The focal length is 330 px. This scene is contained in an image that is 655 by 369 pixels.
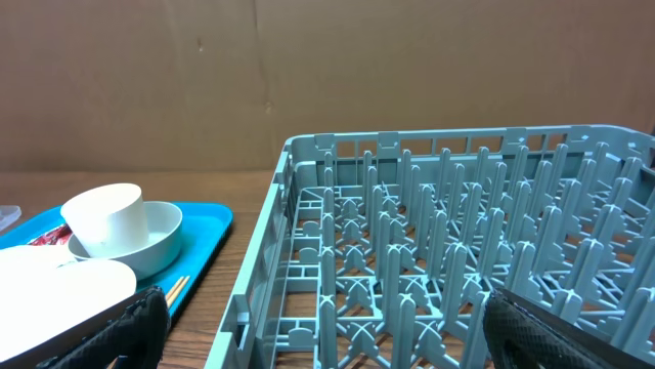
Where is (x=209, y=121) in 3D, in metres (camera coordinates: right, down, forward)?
(-0.215, -0.115, 0.620)

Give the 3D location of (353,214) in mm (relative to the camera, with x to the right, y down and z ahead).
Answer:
(40, 43, 456)

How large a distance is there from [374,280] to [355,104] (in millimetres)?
339

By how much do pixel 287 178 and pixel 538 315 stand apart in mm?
353

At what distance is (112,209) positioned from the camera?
34.8 centimetres

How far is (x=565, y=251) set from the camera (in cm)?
38.0

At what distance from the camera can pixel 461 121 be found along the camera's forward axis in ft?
1.902

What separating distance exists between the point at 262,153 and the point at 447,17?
39.0 centimetres

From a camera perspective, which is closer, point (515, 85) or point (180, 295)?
point (180, 295)

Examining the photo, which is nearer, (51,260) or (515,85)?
(51,260)

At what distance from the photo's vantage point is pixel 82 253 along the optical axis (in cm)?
36.5

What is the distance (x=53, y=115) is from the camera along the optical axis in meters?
0.641

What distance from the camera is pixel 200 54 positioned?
564 mm

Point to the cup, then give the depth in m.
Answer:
(102, 214), 0.341 m

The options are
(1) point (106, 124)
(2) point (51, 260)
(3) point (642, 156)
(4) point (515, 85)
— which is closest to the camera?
(2) point (51, 260)

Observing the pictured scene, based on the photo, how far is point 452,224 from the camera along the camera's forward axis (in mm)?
427

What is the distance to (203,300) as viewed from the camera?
345 millimetres

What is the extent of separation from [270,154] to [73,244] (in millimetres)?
349
